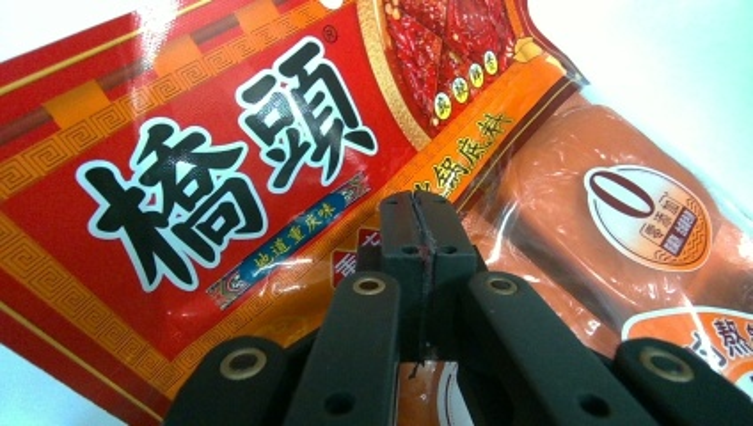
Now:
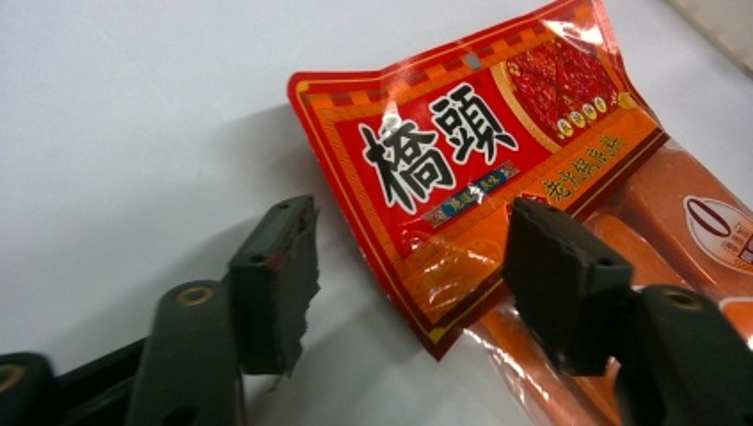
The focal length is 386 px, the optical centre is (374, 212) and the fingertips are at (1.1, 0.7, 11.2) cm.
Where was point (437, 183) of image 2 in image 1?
[237, 233]
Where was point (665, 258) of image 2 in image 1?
[544, 269]
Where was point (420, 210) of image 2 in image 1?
[204, 280]
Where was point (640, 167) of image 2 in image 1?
[517, 153]
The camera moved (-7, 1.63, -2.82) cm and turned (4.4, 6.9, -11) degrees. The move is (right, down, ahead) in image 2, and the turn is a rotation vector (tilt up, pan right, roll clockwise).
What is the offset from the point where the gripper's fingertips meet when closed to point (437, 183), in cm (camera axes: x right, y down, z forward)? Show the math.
Match in image 1: (237, 233)
Lens distortion: small
With the camera's turn undone = (237, 233) rotated by (-4.4, -6.9, 11) degrees = (177, 232)
Disparity in x = 177 - 437 = -260 px
Pixels from centre = 177 - 374 = -197 px
Depth = (focal length · move right - pixels from centre · move ahead) / disparity = (386 · (-7) - (-197) · (-2.82)) / (-260) = (-2702 - 555.54) / (-260) = -3257.54 / (-260) = 12.5 cm
Right of the camera = (x - centre x) · depth / focal length = (437 - 374) · 12.5 / 386 = 2.0 cm
Down from the camera = (y - centre y) · depth / focal length = (183 - 212) · 12.5 / 386 = -0.9 cm
Offset = (right, down, depth) - fingertips = (2.0, -0.9, 12.5) - (1.1, 0.7, 11.2) = (0.9, -1.6, 1.3) cm
Between the fingers? no
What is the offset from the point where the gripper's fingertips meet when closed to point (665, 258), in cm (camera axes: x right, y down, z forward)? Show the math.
Match in image 1: (544, 269)
Lens distortion: small
With the camera's turn undone = (544, 269) rotated by (-4.4, -6.9, 11) degrees = (477, 323)
Disparity in x = 477 - 665 = -188 px
Pixels from centre = 477 - 374 = 103 px
Depth = (focal length · move right - pixels from centre · move ahead) / disparity = (386 · (-7) - 103 · (-2.82)) / (-188) = (-2702 - (-290.46)) / (-188) = -2411.54 / (-188) = 12.8 cm
Right of the camera = (x - centre x) · depth / focal length = (665 - 374) · 12.8 / 386 = 9.6 cm
Down from the camera = (y - centre y) · depth / focal length = (258 - 212) · 12.8 / 386 = 1.5 cm
Offset = (right, down, depth) - fingertips = (9.6, 1.5, 12.8) - (1.1, 0.7, 11.2) = (8.5, 0.8, 1.6) cm
Between the fingers? no
